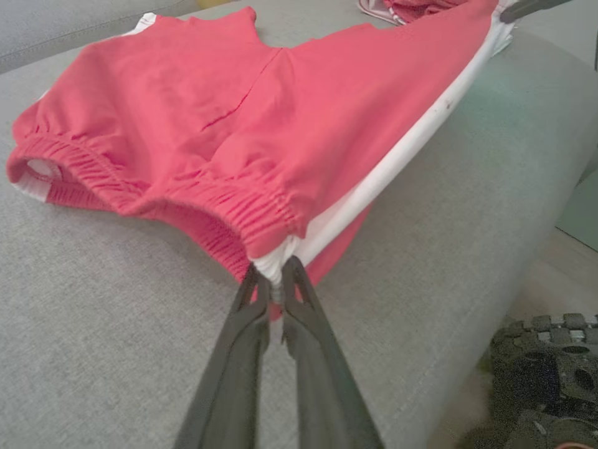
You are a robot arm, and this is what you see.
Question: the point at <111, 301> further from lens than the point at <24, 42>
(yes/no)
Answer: No.

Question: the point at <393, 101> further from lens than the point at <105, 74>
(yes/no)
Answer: No.

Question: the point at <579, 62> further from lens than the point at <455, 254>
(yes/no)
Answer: Yes.

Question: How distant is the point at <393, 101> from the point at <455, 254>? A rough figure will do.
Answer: Around 4 inches.

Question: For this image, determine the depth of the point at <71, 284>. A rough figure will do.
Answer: Around 6 inches.

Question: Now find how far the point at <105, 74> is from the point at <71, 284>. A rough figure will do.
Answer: Around 6 inches.

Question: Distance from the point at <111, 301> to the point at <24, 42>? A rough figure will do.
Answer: Around 20 inches.

